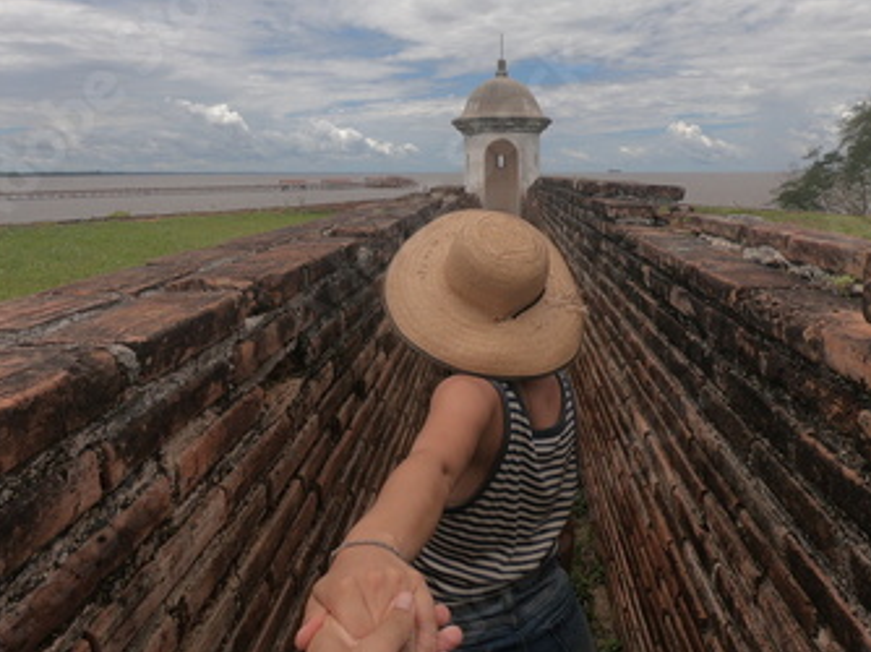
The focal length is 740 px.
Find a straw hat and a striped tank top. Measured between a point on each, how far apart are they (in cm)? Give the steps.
Straw hat: at (486, 296), depth ≈ 134.3 cm
Striped tank top: at (507, 507), depth ≈ 136.1 cm
Offset in the image plane ≈ 39.0 cm
Depth offset = 136.1 − 134.3 = 1.8 cm
Distance = √(offset in the image plane² + depth offset²) = √(39.0² + 1.8²) = 39.0 cm
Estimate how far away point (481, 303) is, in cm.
136.1
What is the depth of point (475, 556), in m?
1.399
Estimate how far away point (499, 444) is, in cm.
130.4
